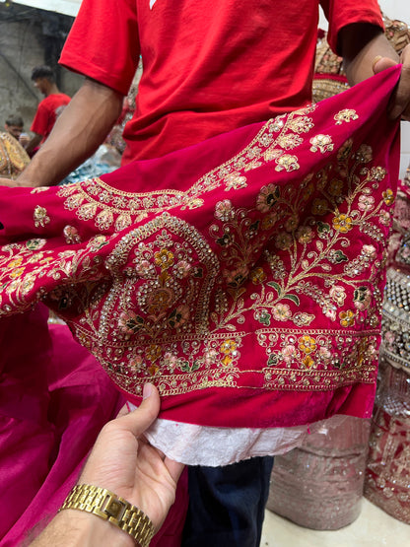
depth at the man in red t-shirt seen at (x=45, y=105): 14.0 ft
